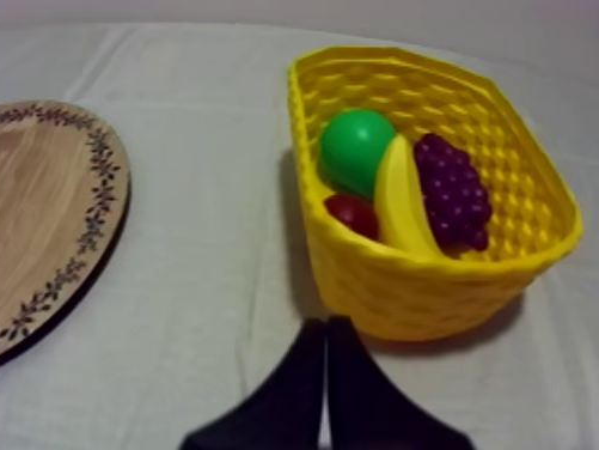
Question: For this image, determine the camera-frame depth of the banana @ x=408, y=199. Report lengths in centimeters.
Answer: 32.1 centimeters

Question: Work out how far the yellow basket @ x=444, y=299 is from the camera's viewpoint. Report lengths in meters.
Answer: 0.234 meters

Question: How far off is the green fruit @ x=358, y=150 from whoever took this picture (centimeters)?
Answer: 35.0 centimeters

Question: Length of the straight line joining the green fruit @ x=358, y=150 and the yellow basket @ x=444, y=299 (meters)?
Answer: 0.154 meters

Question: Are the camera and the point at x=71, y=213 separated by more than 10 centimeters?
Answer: yes

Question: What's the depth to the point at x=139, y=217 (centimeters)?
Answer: 34.5 centimeters

